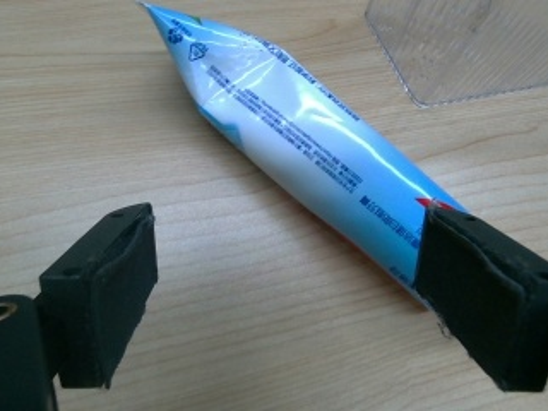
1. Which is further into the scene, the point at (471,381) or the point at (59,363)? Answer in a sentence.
Between the point at (471,381) and the point at (59,363), the greater distance from the camera belongs to the point at (471,381).
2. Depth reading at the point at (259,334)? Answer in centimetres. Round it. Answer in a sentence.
In this image, the depth of the point at (259,334) is roughly 15 cm.
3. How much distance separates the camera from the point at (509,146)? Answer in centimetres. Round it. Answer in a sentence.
The estimated depth of the point at (509,146) from the camera is 21 cm.
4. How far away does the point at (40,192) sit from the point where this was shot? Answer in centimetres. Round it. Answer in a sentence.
The point at (40,192) lies at roughly 16 cm from the camera.
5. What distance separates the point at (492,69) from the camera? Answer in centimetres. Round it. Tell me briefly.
The depth of the point at (492,69) is 19 cm.
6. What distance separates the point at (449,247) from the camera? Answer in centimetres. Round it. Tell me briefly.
The scene depth at the point at (449,247) is 9 cm.
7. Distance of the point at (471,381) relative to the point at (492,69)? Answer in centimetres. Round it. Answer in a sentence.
Going straight from the point at (492,69) to the point at (471,381) covers 15 cm.
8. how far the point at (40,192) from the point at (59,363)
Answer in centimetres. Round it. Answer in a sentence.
Between the point at (40,192) and the point at (59,363), the distance is 12 cm.
